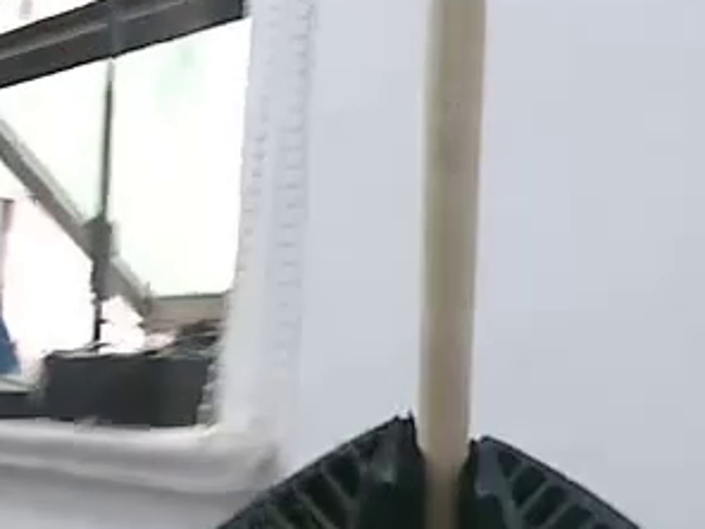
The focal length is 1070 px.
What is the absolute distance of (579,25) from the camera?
0.527m

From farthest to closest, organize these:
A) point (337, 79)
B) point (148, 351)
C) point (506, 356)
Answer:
point (148, 351)
point (337, 79)
point (506, 356)

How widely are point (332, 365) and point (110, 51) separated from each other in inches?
18.87

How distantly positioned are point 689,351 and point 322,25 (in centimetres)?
31.1

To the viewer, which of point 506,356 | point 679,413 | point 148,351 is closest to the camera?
point 679,413

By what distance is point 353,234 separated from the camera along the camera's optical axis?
2.053 feet

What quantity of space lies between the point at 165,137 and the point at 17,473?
28.1cm

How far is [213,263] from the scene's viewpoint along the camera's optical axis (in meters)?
0.801

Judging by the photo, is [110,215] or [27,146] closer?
[110,215]

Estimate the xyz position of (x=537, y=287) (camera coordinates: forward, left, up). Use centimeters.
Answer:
(53.5, -9.2, -1.2)

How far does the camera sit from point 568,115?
52.7 centimetres

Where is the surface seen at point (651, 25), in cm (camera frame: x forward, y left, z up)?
(49.8, -14.2, 11.5)

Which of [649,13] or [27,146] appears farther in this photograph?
[27,146]

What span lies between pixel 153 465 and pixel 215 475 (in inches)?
2.19

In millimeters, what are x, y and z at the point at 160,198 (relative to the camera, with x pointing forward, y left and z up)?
(907, 154, 54)

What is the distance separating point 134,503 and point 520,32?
0.404 metres

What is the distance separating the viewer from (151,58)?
3.070ft

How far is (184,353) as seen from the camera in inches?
29.45

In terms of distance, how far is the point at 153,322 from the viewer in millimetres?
883

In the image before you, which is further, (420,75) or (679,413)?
(420,75)

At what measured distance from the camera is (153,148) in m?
0.923

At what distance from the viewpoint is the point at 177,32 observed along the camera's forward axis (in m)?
0.926

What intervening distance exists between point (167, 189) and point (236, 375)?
0.276 m
